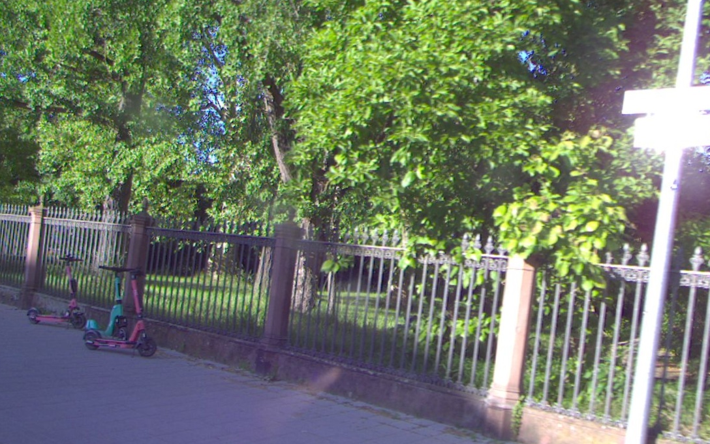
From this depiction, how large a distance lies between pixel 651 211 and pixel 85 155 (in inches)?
1227

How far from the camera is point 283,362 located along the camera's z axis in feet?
28.6

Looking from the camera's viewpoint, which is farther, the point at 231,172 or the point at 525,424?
the point at 231,172

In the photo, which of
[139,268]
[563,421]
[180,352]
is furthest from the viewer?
[139,268]

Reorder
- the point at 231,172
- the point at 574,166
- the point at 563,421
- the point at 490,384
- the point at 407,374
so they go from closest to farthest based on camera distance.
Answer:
the point at 563,421
the point at 574,166
the point at 490,384
the point at 407,374
the point at 231,172

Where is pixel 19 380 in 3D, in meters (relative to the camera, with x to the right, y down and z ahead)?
(-3.66, 1.70, 7.40)

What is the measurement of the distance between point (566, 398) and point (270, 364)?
3.98 m

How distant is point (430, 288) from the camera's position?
27.8 ft

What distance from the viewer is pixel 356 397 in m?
7.74

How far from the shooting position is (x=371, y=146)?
7.72 meters

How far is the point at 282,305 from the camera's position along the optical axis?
8913 mm

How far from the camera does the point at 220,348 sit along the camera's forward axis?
962cm

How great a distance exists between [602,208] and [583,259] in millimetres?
546

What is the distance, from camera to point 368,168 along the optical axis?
6941 millimetres

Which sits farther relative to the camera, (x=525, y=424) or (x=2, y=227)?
(x=2, y=227)

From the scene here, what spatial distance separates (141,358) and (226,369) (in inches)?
50.8

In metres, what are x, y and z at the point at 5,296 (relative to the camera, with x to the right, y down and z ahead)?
(-7.37, 1.58, 14.57)

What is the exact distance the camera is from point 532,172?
6240 millimetres

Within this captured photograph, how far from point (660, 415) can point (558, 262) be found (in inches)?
65.9

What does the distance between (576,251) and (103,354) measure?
691 cm

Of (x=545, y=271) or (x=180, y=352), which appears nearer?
(x=545, y=271)

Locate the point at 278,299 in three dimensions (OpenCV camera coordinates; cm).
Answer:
(-102, 102, 891)

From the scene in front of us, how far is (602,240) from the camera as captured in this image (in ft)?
19.0
